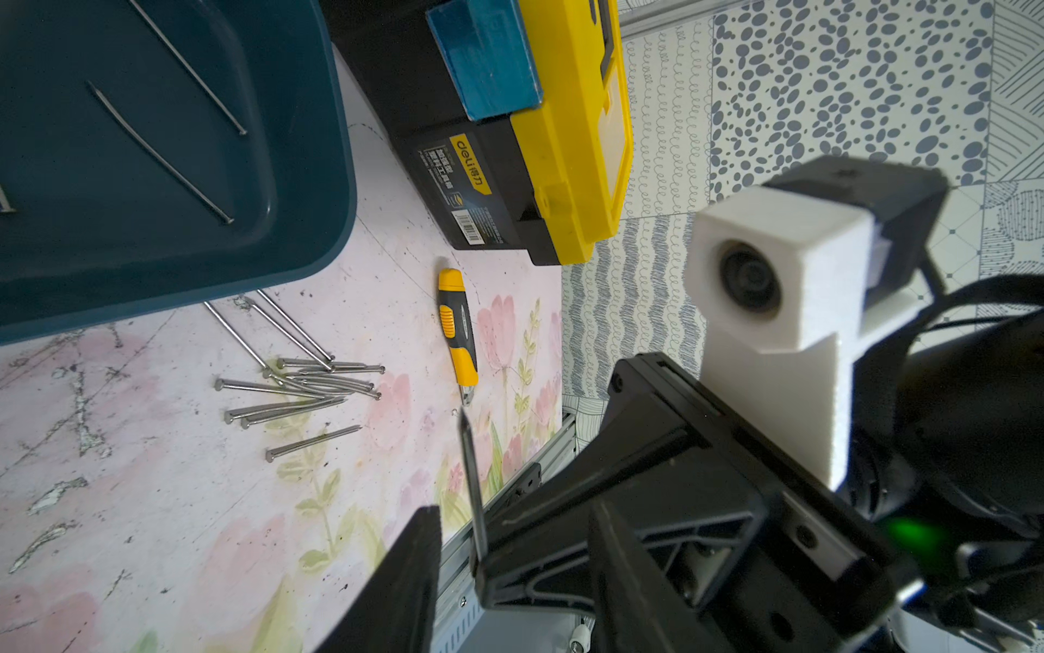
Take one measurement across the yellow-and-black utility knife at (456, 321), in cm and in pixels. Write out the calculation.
Physical size ≈ 15.1 cm
Edges: (445, 268), (472, 397)
Size in pixels = sqrt((472 - 445)^2 + (397 - 268)^2) = 132 px
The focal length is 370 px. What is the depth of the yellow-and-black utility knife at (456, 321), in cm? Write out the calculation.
Depth = focal length * physical size / size in pixels = 370 * 15.1 / 132 = 42.3 cm
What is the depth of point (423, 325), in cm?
37.5
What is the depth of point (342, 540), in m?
0.30
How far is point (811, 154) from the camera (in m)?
0.60
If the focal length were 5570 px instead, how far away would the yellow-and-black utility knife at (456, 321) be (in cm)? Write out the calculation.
Depth = focal length * physical size / size in pixels = 5570 * 15.1 / 132 = 637.2 cm
